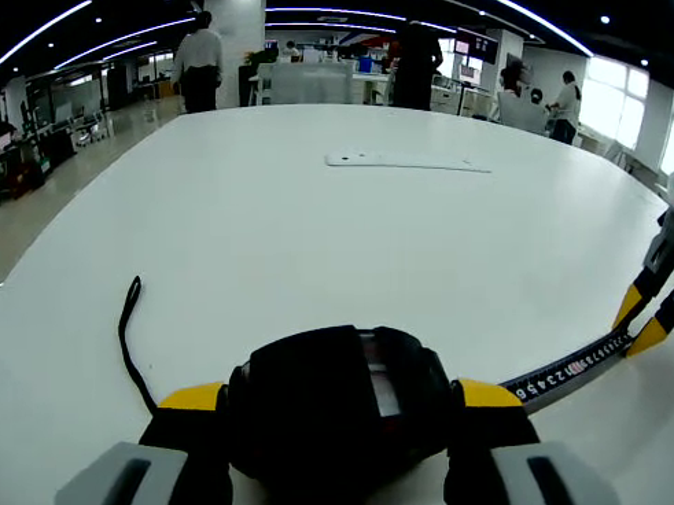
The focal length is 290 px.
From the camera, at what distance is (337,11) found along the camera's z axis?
491.5 cm

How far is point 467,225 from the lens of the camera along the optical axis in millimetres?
299

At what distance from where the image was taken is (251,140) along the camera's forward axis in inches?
20.29

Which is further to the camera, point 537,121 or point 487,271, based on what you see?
point 537,121

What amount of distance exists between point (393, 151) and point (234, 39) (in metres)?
5.646

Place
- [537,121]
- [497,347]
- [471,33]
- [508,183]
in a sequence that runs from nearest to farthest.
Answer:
[497,347] → [508,183] → [537,121] → [471,33]

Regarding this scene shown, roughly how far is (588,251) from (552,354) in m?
0.220

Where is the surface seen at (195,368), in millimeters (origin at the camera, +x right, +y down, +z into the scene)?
(-87, 70, 152)

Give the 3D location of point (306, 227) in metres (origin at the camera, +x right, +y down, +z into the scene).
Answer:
(-0.029, -0.025, 0.279)

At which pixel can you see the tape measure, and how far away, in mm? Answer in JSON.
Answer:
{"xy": [343, 413], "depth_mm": 66}

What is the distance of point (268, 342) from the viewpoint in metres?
0.173

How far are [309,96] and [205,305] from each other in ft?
4.955

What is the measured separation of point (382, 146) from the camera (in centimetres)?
51.5

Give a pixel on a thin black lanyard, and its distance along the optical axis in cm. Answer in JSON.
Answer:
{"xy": [124, 335], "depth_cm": 15.8}

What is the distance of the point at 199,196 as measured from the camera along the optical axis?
1.065 ft

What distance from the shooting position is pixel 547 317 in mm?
191

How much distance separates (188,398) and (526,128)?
5.933 feet

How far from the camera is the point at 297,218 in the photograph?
0.290m

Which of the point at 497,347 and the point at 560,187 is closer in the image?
the point at 497,347
